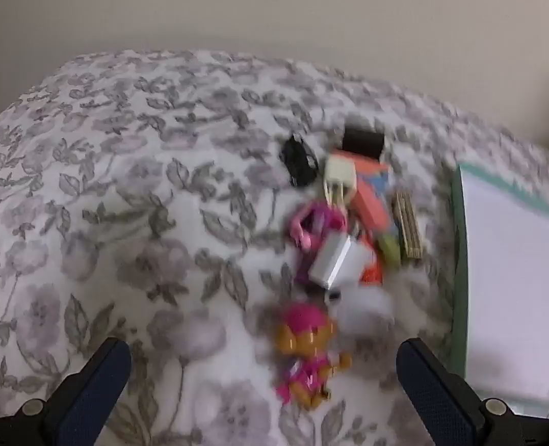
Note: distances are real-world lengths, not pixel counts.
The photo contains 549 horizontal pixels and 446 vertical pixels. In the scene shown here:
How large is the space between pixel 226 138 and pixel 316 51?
0.32 meters

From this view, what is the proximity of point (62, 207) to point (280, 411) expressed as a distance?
1.067ft

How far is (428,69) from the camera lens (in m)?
0.50

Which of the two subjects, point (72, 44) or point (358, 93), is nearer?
point (358, 93)

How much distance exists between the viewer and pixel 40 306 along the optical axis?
0.23 metres

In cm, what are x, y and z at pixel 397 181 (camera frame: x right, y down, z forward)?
(15.1, -5.3, 36.5)

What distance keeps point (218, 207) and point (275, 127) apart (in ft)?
0.53

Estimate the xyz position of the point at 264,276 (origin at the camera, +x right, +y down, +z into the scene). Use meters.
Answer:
(-0.008, 0.047, 0.274)

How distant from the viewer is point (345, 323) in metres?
0.25

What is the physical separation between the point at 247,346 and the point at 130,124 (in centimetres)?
36.8

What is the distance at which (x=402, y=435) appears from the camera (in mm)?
188

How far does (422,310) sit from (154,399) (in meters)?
0.24

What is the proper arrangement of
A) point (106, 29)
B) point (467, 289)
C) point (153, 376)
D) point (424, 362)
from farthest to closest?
1. point (106, 29)
2. point (467, 289)
3. point (153, 376)
4. point (424, 362)

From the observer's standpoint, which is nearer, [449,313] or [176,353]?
[176,353]

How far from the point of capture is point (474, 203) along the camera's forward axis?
0.35 metres

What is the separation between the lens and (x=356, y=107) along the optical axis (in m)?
0.47

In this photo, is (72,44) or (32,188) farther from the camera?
(72,44)

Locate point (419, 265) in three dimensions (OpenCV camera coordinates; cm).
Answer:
(14.6, 4.0, 28.9)

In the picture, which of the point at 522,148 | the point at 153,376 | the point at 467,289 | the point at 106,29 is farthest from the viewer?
the point at 106,29

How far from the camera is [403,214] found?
31.1 centimetres

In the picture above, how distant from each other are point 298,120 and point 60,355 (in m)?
0.41

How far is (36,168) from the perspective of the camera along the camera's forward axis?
36.0 centimetres

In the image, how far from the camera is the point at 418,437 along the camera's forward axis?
0.19 metres
